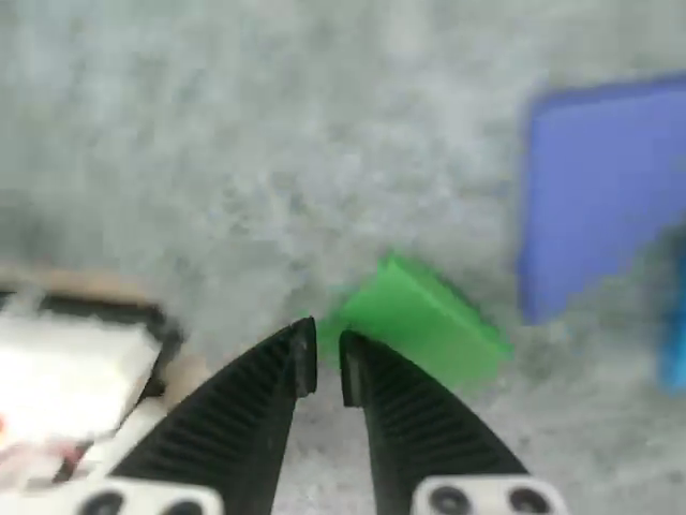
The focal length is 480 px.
Does the spot at (x=207, y=56) fall at a range of less than 37 mm from the camera? Answer yes or no.
=> No
What depth would a depth sensor at the camera report for the spot at (x=415, y=409)? A rough figure will do.
=> 95 mm
how far between the spot at (x=218, y=477) and the spot at (x=90, y=193)
A rough figure will do.
=> 74 mm
Depth reading at the spot at (x=570, y=484)? A rough figure will do.
=> 140 mm
